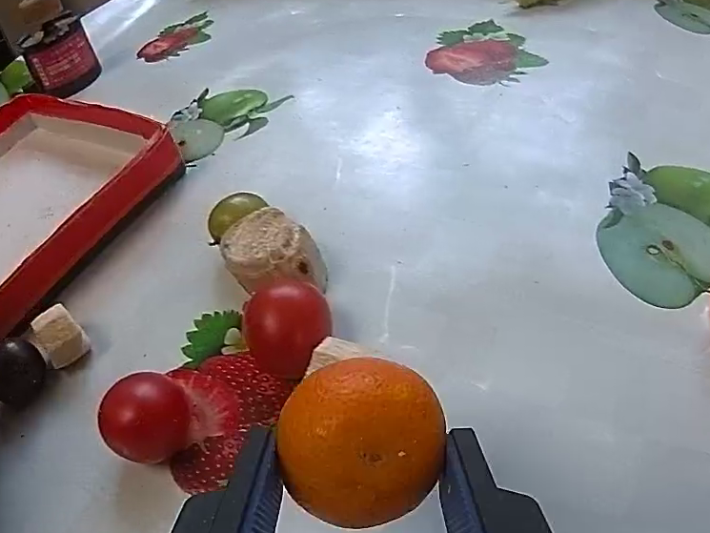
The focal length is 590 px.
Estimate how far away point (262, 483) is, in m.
0.10
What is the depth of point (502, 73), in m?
0.32
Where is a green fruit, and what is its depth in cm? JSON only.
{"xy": [243, 202], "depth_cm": 24.4}
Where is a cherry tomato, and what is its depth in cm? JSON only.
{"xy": [142, 413], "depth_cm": 18.0}
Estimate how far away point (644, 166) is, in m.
0.25
